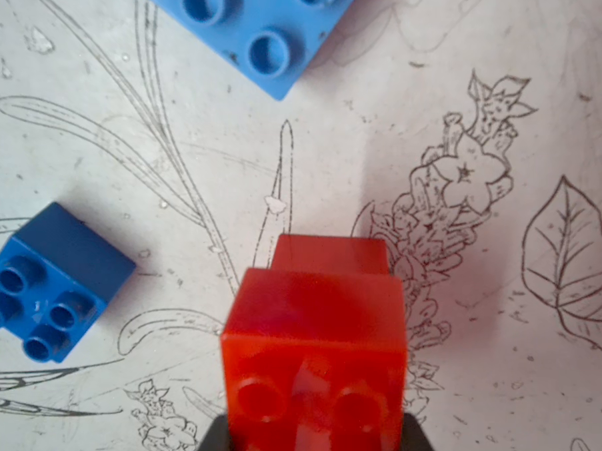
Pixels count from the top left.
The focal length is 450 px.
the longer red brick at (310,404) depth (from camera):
82 mm
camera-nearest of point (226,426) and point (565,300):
point (226,426)
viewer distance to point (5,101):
127 mm
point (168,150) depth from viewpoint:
129 mm
